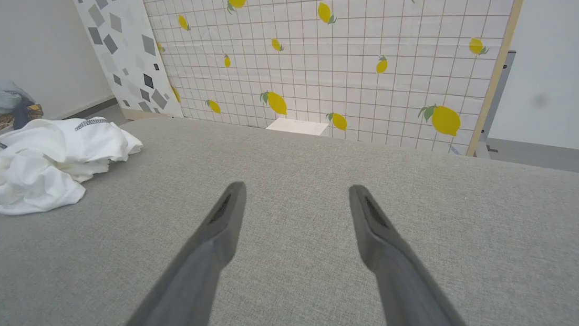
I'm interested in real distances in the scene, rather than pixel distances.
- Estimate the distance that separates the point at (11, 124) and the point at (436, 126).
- 174.3 centimeters
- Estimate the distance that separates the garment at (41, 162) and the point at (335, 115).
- 79.7 centimeters
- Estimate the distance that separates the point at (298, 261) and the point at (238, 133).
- 30.9 centimeters
